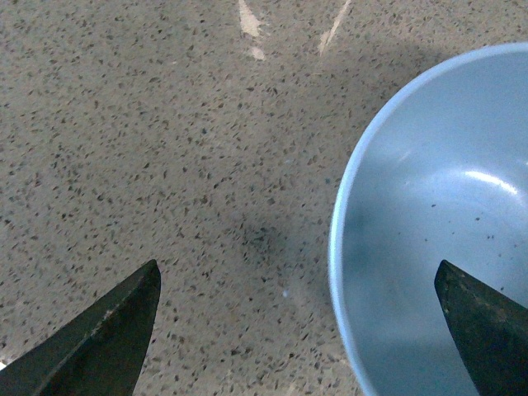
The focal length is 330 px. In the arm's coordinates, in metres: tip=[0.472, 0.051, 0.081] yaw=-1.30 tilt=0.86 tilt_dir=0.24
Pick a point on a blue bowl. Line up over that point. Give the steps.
Blue bowl: pixel (436, 239)
Where the gripper would land: (280, 284)
Gap right in the picture ≈ 0.069 m
Gap up in the picture ≈ 0.020 m
Picture right, in the arm's axes = (cos(yaw), sin(yaw)) = (cos(-1.30), sin(-1.30)) = (0.267, -0.964)
Picture up, in the arm's axes = (-sin(yaw), cos(yaw)) = (0.964, 0.267)
Move = gap right × picture right + gap up × picture up = 0.069 × (0.267, -0.964) + 0.020 × (0.964, 0.267) = (0.038, -0.061) m
Goal = tip + move = (0.472, 0.051) + (0.038, -0.061) = (0.510, -0.010) m
Length of the move = √(0.038² + (-0.061)²) = 0.072 m
Lined up to begin with (within 0.02 m)? 0.072 ≥ 0.02, so no
